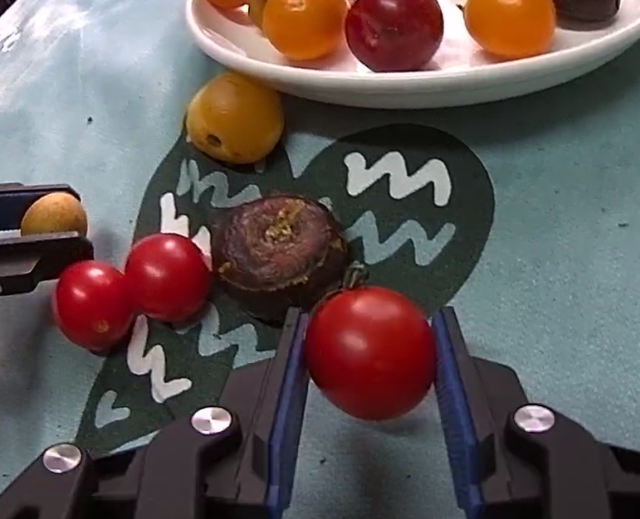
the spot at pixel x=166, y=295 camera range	6 in
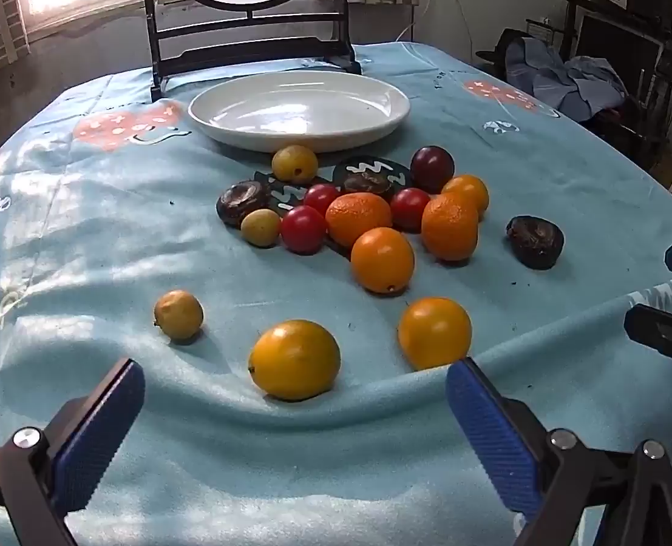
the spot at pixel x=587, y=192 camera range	13 in
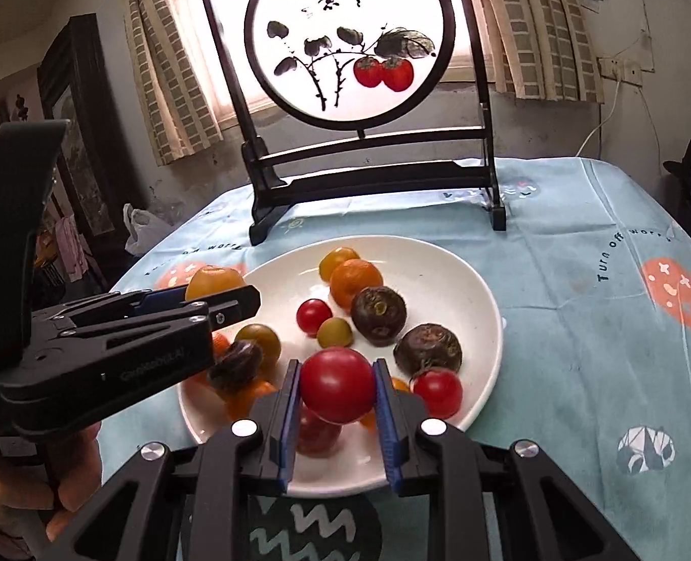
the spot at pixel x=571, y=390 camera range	6 in
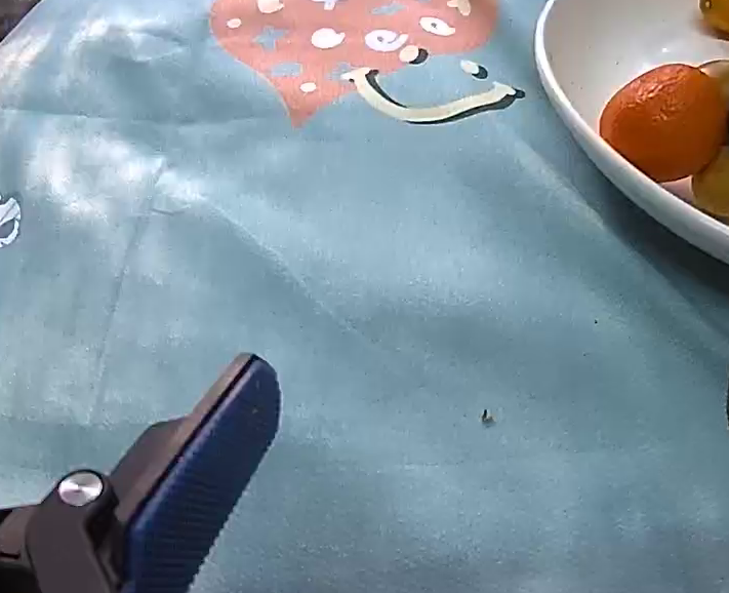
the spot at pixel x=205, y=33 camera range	12 in
